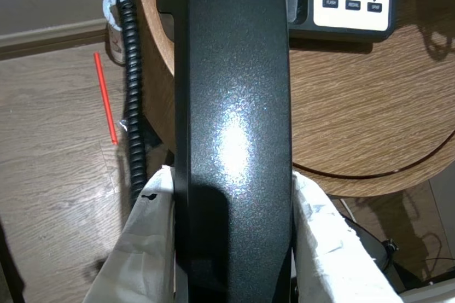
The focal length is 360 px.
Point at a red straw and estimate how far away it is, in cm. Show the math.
Position in the image: (99, 64)
Edge pixels: (96, 52), (115, 144)
Size in the image = sqrt((115 - 96)^2 + (144 - 52)^2) = 94 px
Actual size ≈ 23.6 cm
Depth = focal length * actual size / size in the image = 360 * 23.6 / 94 = 90.4 cm
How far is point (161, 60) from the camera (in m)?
0.28
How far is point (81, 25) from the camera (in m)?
0.80
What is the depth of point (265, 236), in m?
0.09
